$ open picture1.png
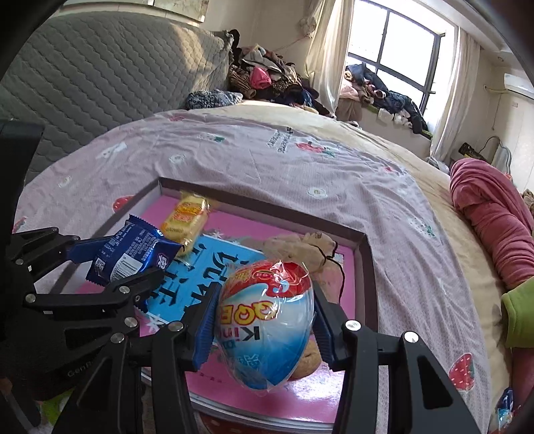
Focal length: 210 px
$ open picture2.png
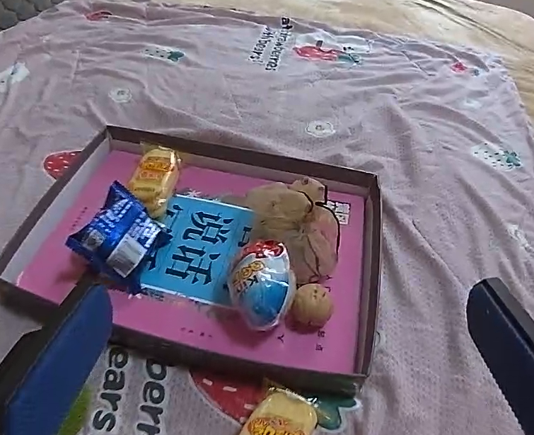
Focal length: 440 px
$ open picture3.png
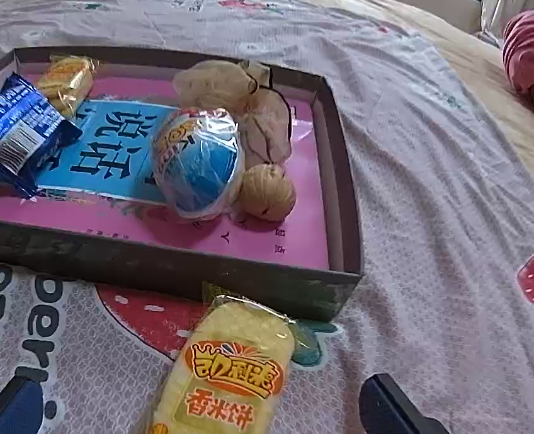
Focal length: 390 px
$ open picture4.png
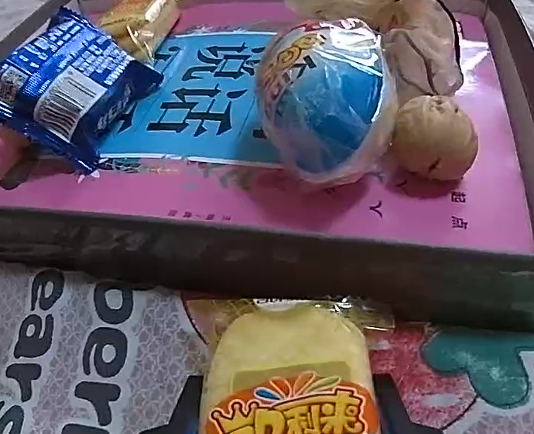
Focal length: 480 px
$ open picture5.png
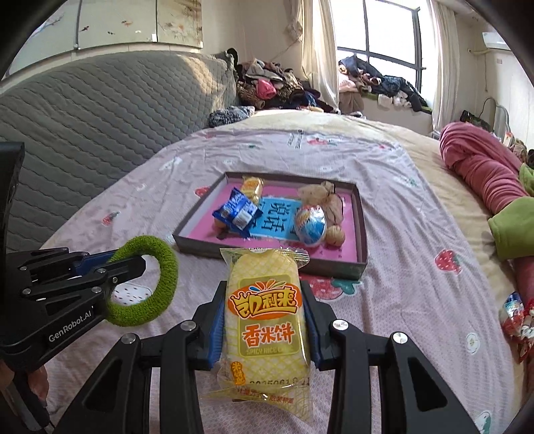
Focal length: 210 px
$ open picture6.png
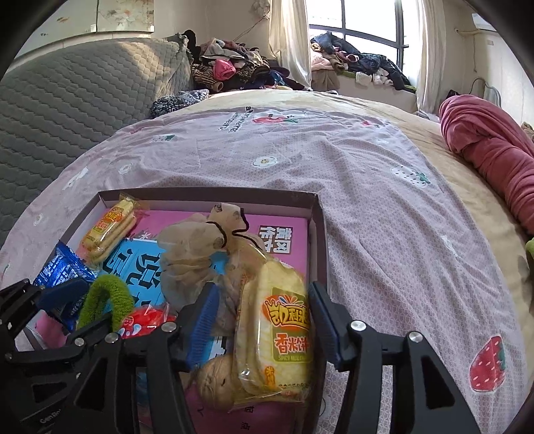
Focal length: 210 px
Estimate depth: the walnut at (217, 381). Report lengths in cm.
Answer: 8.5 cm
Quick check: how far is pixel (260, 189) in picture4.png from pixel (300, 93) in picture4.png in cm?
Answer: 4.7 cm
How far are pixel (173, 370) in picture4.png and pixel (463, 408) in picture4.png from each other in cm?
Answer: 8.4 cm
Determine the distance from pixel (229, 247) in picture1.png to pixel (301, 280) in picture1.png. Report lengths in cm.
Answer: 14.8 cm
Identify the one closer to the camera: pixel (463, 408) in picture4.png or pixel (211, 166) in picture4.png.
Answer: pixel (463, 408) in picture4.png
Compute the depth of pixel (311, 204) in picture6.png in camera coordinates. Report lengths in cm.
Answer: 19.0 cm
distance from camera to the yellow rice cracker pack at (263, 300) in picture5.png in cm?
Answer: 9.3 cm
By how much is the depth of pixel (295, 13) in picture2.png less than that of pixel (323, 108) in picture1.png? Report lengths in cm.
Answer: 72.3 cm
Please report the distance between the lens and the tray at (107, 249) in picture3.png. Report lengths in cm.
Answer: 15.9 cm
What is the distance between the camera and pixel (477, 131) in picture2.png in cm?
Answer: 55.6 cm
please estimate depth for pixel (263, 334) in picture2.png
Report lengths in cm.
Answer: 32.6 cm
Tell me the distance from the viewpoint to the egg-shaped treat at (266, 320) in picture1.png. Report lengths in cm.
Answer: 7.8 cm
